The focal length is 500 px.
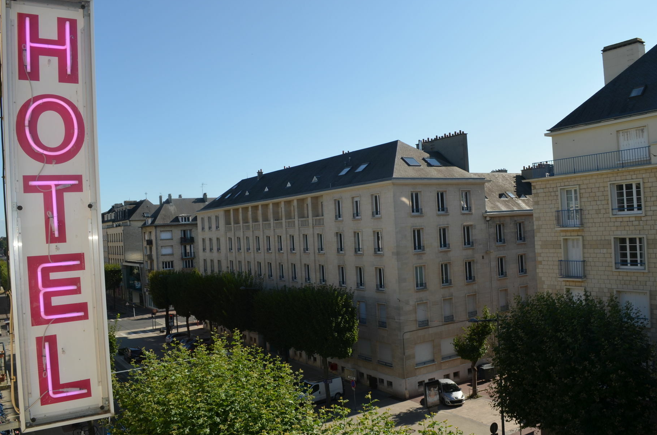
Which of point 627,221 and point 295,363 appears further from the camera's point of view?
point 295,363

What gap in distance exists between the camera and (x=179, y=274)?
5709cm

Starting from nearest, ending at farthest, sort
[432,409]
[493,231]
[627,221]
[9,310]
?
[9,310] → [627,221] → [432,409] → [493,231]

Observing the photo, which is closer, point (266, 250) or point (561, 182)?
point (561, 182)

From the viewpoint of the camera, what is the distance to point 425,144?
4327cm

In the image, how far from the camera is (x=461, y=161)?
132 ft

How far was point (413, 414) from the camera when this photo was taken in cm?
3042

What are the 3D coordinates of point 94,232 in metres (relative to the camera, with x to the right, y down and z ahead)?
(-2.62, 0.17, 5.63)

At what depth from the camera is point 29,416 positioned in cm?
529

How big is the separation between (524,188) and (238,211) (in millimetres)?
29428

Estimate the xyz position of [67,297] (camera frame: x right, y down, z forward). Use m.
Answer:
(-2.87, 0.88, 5.54)

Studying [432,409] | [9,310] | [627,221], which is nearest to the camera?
[9,310]

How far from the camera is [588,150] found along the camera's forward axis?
24308mm

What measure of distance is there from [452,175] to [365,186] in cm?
704

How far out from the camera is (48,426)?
5.35 meters

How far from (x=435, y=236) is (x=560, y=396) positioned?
17.9m

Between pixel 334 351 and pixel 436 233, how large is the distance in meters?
11.1

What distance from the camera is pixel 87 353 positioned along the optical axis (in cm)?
561

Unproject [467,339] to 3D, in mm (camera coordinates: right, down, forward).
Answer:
(9129, 8046, 33094)

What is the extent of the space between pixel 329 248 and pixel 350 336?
28.0 feet

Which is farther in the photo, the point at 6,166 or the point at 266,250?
the point at 266,250

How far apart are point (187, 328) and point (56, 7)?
54356 millimetres

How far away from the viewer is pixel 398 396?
33.8 m
